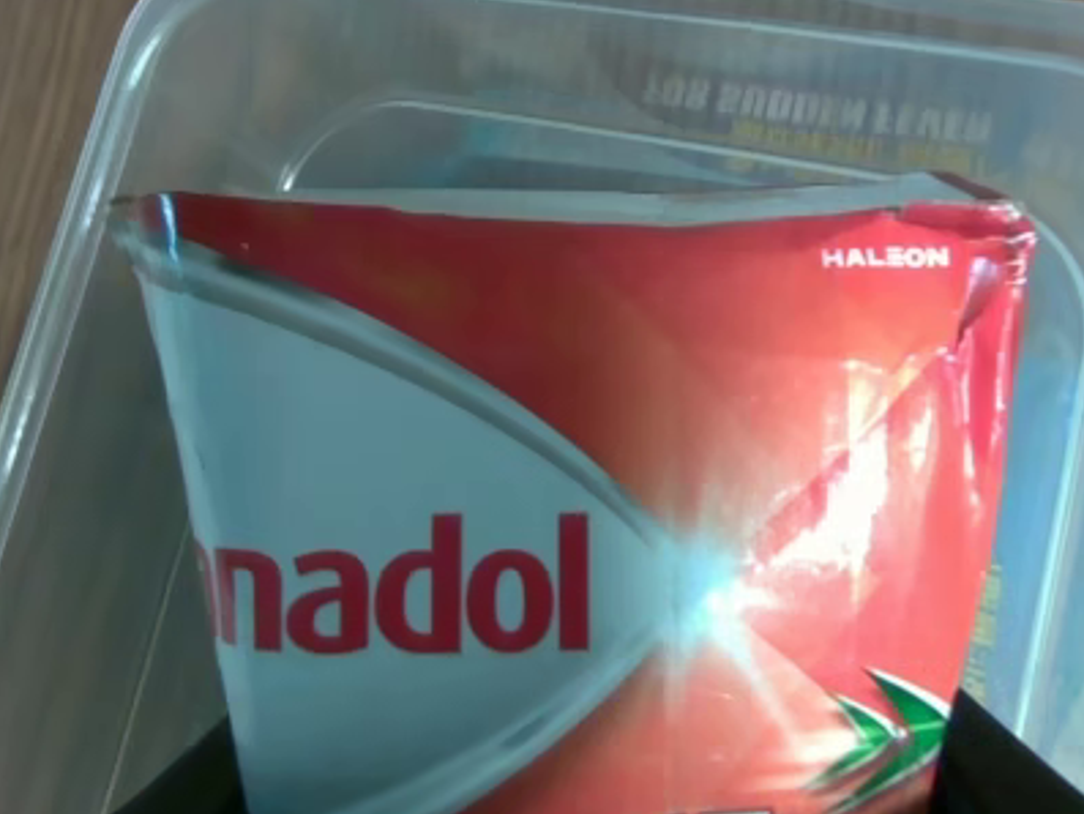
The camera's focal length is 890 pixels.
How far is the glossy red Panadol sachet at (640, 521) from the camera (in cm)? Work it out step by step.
Physical span ≈ 5.8 cm
Edge pixels: (195, 521), (992, 521)
Span in the image = 992 − 195 = 797 px
Depth = focal length × physical span / span in the image = 890 × 5.8 / 797 = 6.5 cm
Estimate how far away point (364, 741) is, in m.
0.060
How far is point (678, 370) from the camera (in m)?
0.060
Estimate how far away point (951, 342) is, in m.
0.064
